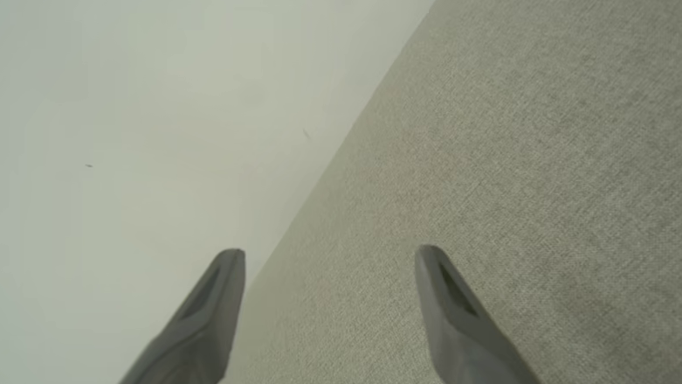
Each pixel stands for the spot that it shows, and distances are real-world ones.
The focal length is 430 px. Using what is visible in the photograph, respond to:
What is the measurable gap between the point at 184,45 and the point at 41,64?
7.42 inches

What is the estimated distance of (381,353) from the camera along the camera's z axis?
22.2 centimetres

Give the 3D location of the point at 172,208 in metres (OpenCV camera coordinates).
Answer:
(-0.263, 0.026, 0.671)

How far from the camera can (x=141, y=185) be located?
650 mm

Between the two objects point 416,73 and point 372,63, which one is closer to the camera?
point 416,73

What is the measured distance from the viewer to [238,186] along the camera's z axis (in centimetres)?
66.3

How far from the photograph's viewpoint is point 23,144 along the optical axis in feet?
2.006

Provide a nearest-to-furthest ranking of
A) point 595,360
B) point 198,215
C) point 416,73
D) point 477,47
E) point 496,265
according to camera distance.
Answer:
point 595,360
point 496,265
point 477,47
point 416,73
point 198,215

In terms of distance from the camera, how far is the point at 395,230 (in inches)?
10.40

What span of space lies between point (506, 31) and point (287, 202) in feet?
1.547

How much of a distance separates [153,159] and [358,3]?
1.176ft

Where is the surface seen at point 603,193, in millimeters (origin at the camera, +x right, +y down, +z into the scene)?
(98, 1, 157)

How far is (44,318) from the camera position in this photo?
2.456 ft

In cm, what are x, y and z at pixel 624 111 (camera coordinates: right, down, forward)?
(10.9, -3.1, 16.5)

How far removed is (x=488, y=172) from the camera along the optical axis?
0.701ft

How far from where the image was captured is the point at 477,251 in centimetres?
19.7

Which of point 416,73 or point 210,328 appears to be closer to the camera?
point 210,328

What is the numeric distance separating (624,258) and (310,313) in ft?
0.736

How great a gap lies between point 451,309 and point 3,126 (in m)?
0.719

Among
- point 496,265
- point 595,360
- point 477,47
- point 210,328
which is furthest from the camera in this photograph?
point 477,47

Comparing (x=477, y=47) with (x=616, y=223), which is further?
(x=477, y=47)

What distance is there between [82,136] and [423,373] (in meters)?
0.605

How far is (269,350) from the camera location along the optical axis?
35.1cm
